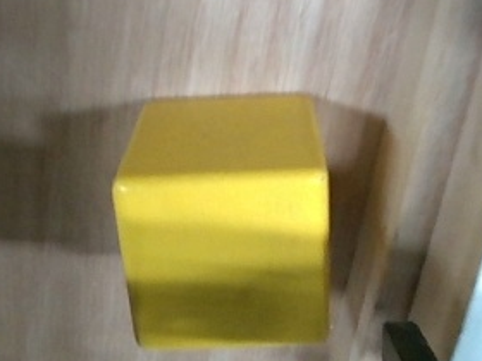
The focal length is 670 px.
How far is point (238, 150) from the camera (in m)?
0.159
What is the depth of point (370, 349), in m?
0.179
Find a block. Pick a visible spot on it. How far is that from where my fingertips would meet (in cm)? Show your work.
Where the fingertips would meet: pixel (187, 336), depth ≈ 16.4 cm
Block: pixel (221, 201), depth ≈ 15.0 cm
Ahead = object depth - fingertip depth = 15.0 - 16.4 = -1.4 cm
Right of the fingertips ≈ 0.8 cm
Down from the fingertips ≈ -3.5 cm
Distance = √(ahead² + right² + down²) = √((-1.4)² + 0.8² + (-3.5)²) = 3.9 cm
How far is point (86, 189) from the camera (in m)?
0.205
